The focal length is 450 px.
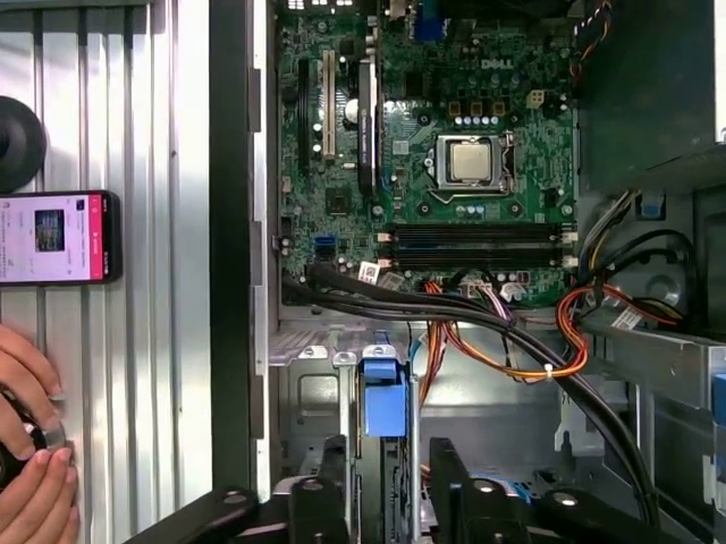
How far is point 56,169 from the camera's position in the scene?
1.280 feet

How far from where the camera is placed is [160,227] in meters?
0.390

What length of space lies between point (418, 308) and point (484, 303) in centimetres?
6.4

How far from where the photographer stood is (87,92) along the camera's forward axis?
390mm

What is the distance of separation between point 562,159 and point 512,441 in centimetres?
24.5

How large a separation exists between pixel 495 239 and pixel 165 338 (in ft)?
0.966

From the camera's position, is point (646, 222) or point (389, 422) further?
point (646, 222)

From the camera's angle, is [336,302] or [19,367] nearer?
[336,302]

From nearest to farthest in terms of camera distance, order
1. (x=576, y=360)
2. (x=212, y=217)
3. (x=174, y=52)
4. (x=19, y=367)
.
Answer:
1. (x=212, y=217)
2. (x=576, y=360)
3. (x=19, y=367)
4. (x=174, y=52)

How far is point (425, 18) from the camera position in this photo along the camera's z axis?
35.6cm

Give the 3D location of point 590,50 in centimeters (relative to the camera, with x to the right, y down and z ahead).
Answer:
(18.3, -18.3, 35.7)

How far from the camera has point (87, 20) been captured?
1.279 feet

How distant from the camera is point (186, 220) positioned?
1.282 ft

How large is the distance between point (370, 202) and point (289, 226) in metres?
0.069

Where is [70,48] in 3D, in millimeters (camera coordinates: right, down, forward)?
(-258, -202, 390)

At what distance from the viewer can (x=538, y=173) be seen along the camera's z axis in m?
0.372

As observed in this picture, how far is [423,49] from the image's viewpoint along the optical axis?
0.372 meters

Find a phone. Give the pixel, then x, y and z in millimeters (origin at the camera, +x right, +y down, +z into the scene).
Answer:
(57, 236), at (-260, -35, 377)
